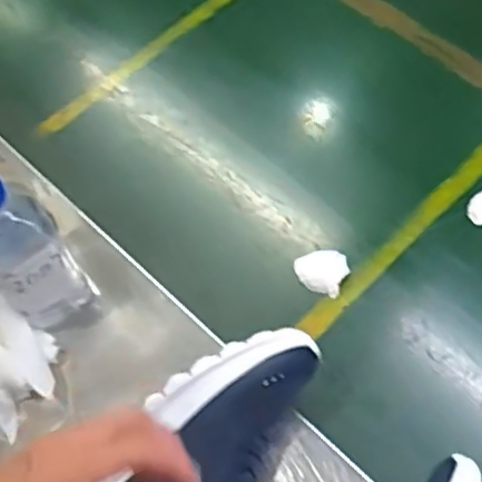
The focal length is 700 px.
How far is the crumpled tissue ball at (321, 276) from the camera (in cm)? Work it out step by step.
Edges: (293, 270), (350, 270)
True size ≈ 5.0 cm
Size in pixels = 350 − 293 = 57 px
Distance from the camera = focal length × true size ÷ size in pixels = 700 × 5.0 ÷ 57 = 61.4 cm
